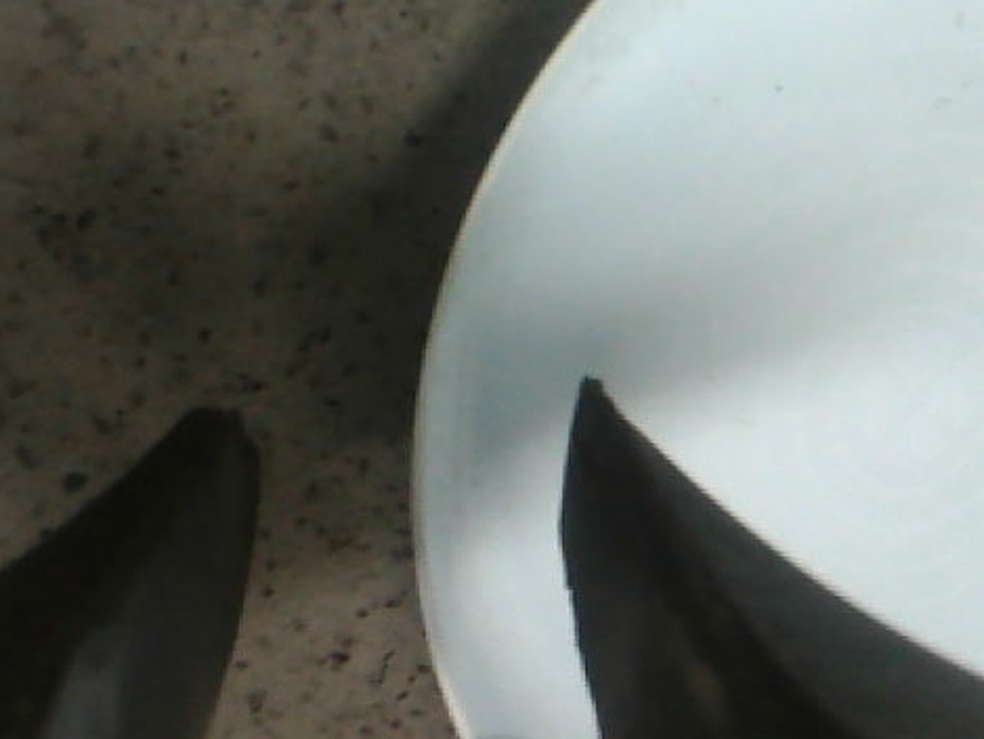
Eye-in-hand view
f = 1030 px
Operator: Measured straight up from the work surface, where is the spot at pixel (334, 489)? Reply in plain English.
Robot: Measured up from the work surface, the spot at pixel (334, 489) is at 0.0 cm.
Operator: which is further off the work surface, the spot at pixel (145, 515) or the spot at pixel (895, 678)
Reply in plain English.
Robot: Of the spot at pixel (145, 515) and the spot at pixel (895, 678), the spot at pixel (895, 678) is higher.
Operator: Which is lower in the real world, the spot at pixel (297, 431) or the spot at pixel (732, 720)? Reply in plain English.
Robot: The one that's lower is the spot at pixel (297, 431).
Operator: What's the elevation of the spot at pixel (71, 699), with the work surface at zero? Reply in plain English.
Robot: Measured up from the work surface, the spot at pixel (71, 699) is at 6.7 cm.
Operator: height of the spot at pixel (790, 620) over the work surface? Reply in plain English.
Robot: The spot at pixel (790, 620) is 7.5 cm above the work surface.
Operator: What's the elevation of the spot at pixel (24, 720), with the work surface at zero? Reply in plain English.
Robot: Relative to the work surface, the height of the spot at pixel (24, 720) is 7.3 cm.
